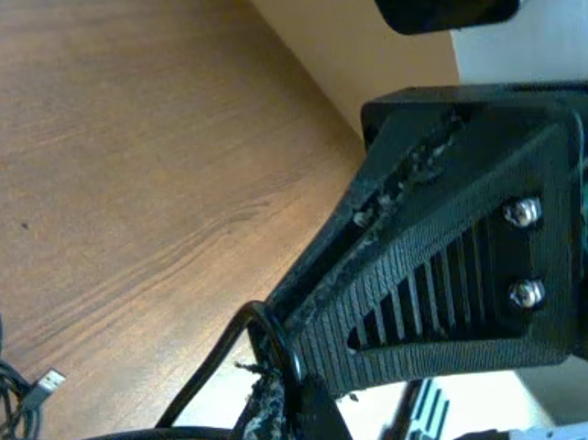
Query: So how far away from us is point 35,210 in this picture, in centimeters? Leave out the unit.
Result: 44.1
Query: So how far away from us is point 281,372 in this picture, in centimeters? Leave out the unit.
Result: 9.0
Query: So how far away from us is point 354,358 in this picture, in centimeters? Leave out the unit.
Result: 10.3
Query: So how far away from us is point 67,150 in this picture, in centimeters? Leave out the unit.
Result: 49.6
